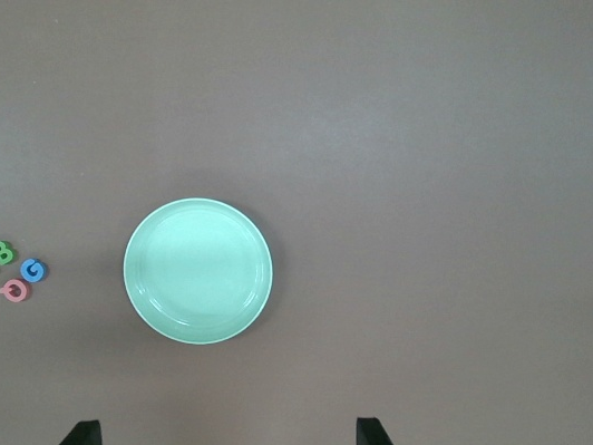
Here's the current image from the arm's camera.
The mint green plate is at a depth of 594 millimetres.
